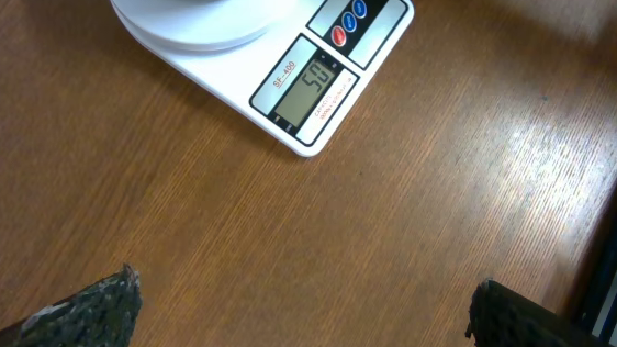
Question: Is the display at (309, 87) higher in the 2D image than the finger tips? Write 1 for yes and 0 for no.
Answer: 1

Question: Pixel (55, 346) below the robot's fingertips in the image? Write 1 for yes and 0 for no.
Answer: 1

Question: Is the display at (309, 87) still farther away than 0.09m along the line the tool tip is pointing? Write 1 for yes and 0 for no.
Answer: 1

